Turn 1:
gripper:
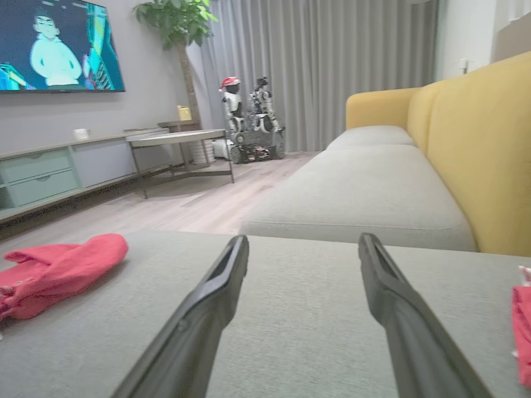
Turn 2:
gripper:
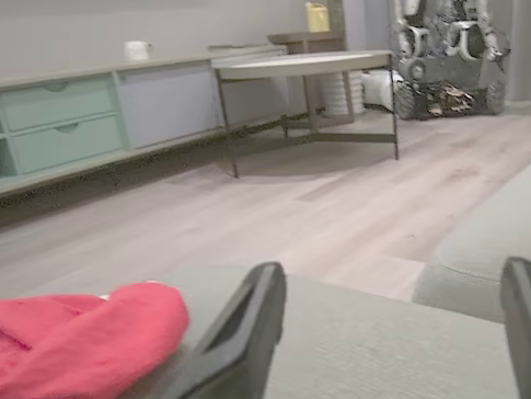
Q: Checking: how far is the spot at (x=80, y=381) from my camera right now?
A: 0.34 m
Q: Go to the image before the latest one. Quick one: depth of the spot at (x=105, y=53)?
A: 2.68 m
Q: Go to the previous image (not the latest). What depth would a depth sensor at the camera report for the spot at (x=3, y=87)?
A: 1.99 m
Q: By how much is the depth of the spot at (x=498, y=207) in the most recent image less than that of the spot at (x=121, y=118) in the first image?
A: 2.23 m
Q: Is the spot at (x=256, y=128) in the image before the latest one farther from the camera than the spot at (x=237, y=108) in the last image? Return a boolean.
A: true
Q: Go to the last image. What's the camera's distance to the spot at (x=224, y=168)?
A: 2.60 m
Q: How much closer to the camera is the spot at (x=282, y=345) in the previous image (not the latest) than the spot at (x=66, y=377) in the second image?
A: 0.09 m
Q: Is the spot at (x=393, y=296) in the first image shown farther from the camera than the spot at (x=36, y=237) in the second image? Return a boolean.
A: false
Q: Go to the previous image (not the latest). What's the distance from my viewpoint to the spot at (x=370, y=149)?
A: 1.33 m
